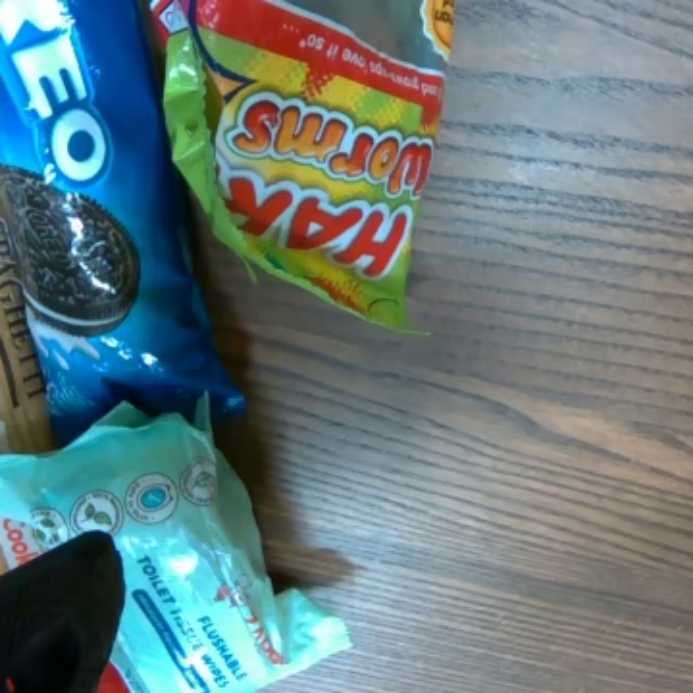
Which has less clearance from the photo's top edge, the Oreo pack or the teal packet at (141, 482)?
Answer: The Oreo pack.
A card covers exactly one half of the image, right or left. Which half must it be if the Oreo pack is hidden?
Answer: Left.
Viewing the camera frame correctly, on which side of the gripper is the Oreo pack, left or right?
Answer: Left.
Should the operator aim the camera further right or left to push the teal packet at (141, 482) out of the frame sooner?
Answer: Right.
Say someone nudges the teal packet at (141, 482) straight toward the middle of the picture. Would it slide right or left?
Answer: Right.
